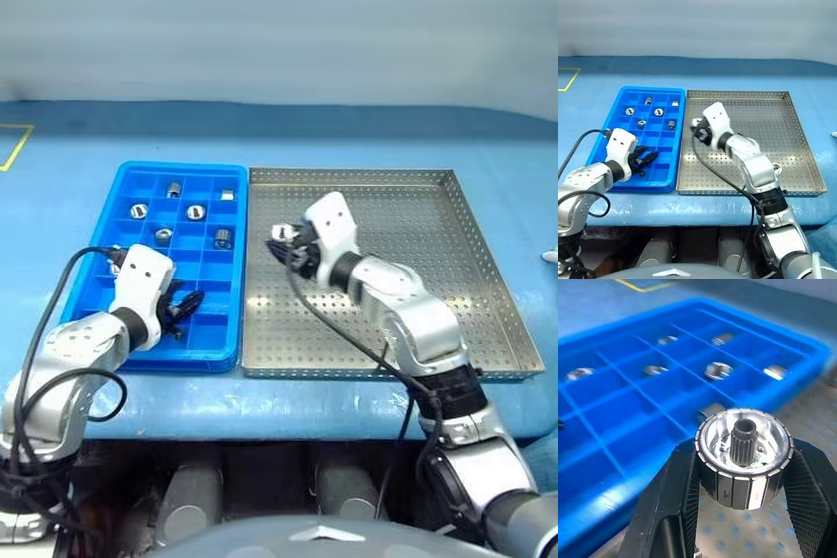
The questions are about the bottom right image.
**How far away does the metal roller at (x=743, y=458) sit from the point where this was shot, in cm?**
7.9 cm.

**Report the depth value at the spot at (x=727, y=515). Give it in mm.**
184 mm.

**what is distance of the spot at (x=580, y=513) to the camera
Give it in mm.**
Around 132 mm.

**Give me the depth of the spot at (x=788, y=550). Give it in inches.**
6.5 in from the camera.

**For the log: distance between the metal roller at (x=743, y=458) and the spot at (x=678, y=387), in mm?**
Roughly 205 mm in a straight line.

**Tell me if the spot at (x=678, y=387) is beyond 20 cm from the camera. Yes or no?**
yes

